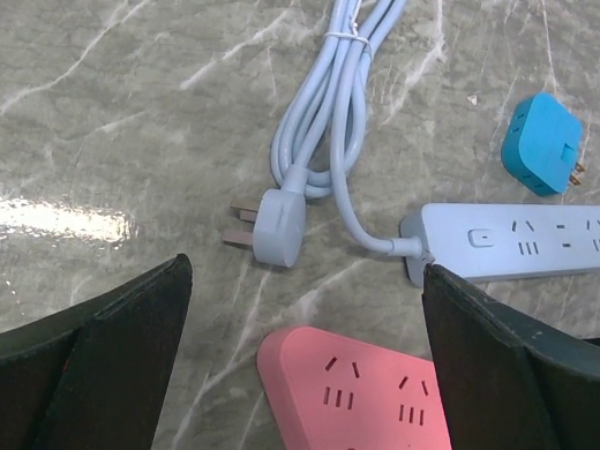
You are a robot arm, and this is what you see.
Out of pixel (599, 92) and pixel (125, 1), closest to the camera is pixel (125, 1).
The distance between the camera and pixel (580, 331) comes out to 320 millimetres.
From the lens, pixel (59, 169) is about 208 millimetres away.
In camera coordinates, pixel (256, 422) has a depth of 227 millimetres.
Between pixel (17, 152) and pixel (125, 1), the distance is 91 millimetres.
